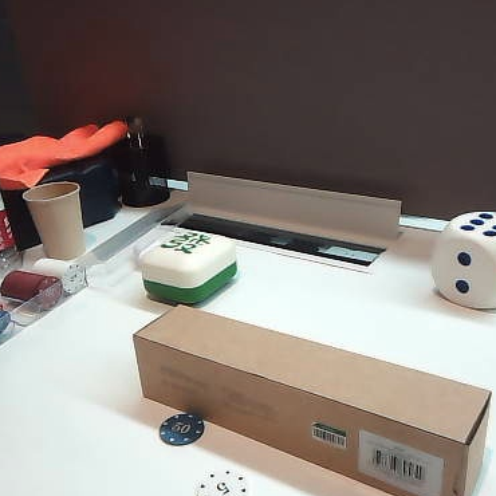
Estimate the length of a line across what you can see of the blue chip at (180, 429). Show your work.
True span ≈ 3.8 cm
Endpoints: (160, 436), (203, 422)
Span in pixels = √((203 - 160)² + (436 - 422)²) = 45 px
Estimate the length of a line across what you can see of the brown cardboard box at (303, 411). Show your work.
True span ≈ 8.9 cm
Endpoints: (292, 454), (323, 345)
Span in pixels = √((323 - 292)² + (454 - 345)²) = 113 px
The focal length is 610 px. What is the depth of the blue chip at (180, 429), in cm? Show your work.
Distance from the camera = focal length × true span / span in pixels = 610 × 3.8 / 45 = 51.5 cm
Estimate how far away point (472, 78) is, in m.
0.704
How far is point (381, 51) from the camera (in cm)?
74.7
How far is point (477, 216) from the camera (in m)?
0.663
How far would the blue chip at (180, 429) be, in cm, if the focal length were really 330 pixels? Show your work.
Distance from the camera = focal length × true span / span in pixels = 330 × 3.8 / 45 = 27.9 cm
